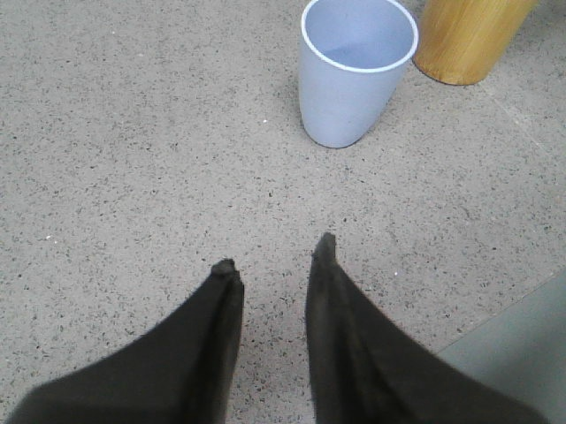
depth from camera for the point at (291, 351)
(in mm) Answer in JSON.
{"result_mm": 290}
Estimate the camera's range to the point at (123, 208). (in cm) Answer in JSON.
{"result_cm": 33.3}
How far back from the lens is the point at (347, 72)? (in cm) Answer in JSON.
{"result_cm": 27.2}
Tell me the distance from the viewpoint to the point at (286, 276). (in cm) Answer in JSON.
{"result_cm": 31.4}
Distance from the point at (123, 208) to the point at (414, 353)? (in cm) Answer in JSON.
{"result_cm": 29.6}
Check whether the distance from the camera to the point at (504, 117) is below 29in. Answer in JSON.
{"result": true}
